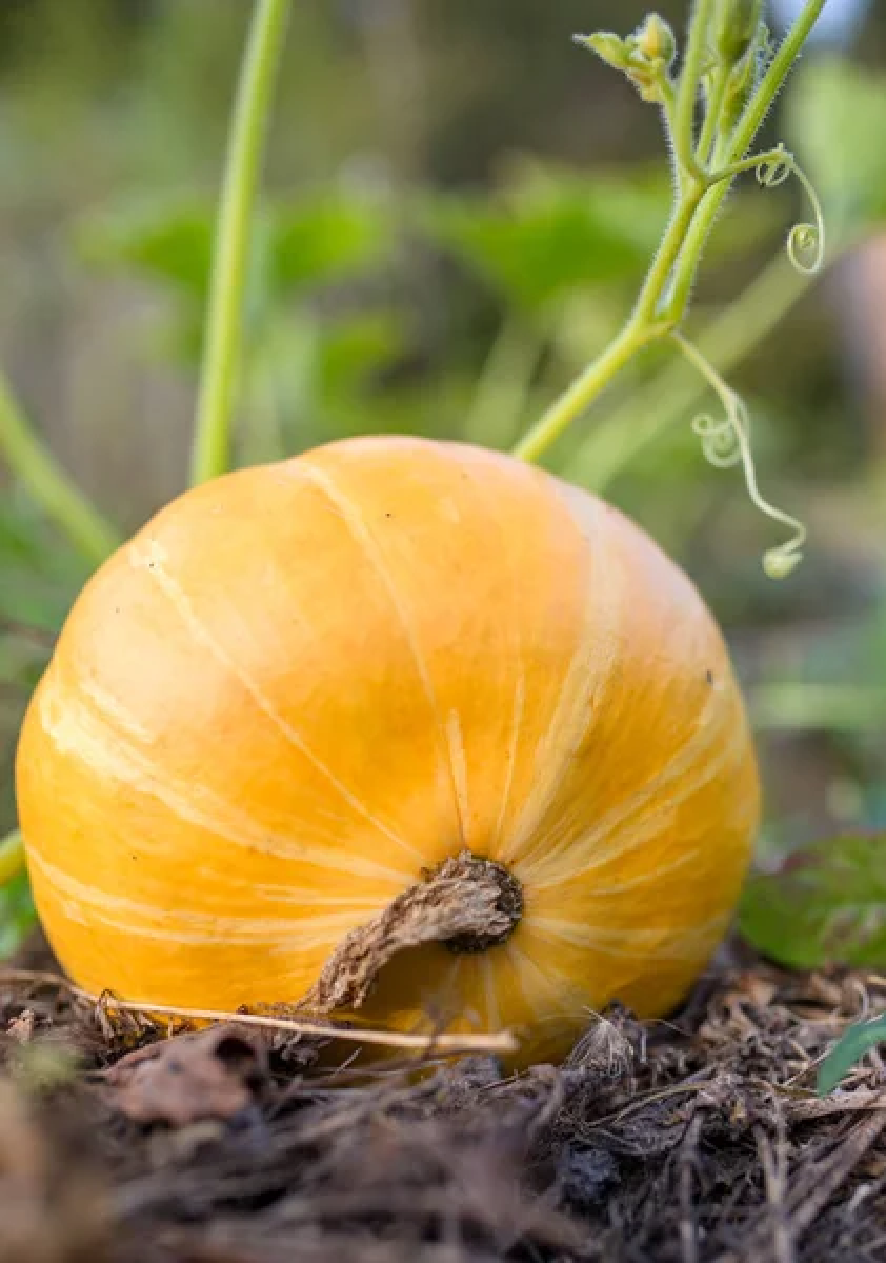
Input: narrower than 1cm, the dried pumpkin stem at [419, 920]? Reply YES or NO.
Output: NO
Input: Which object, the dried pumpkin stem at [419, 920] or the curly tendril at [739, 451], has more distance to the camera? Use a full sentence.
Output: Of the dried pumpkin stem at [419, 920] and the curly tendril at [739, 451], the one farther from the camera is the curly tendril.
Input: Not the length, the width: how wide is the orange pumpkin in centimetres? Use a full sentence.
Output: The orange pumpkin has a width of 22.5cm.
